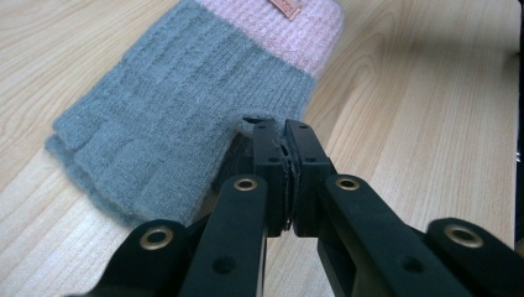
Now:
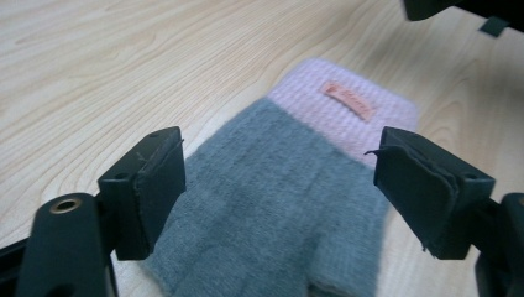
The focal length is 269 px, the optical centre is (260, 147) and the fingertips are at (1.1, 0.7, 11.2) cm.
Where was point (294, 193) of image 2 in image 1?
[208, 83]
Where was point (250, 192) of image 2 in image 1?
[164, 87]
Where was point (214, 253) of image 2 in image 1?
[132, 145]
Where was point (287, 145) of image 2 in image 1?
[204, 40]
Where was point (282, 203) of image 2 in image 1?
[194, 93]
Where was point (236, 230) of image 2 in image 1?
[151, 123]
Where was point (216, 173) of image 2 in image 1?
[136, 75]
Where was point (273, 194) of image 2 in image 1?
[185, 86]
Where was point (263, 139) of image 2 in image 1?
[182, 36]
